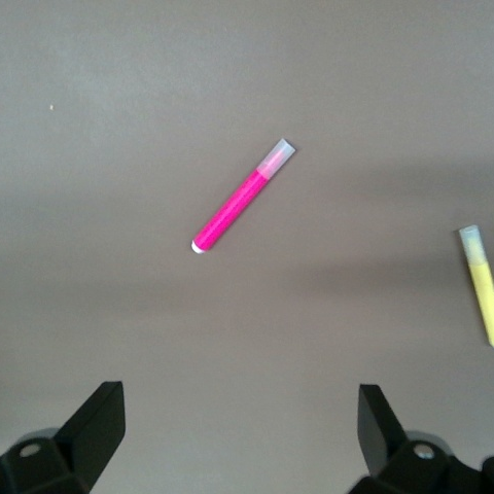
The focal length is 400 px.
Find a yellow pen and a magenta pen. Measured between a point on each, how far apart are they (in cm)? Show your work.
Yellow pen: at (479, 267), depth ≈ 37.2 cm
Magenta pen: at (275, 160), depth ≈ 35.3 cm
Gap in the image plane ≈ 21.4 cm
Depth gap = 37.2 − 35.3 = 1.9 cm
Total distance = √(gap in the image plane² + depth gap²) = √(21.4² + 1.9²) = 21.5 cm
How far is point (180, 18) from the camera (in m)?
0.33
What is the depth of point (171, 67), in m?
0.34
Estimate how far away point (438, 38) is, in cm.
32.2
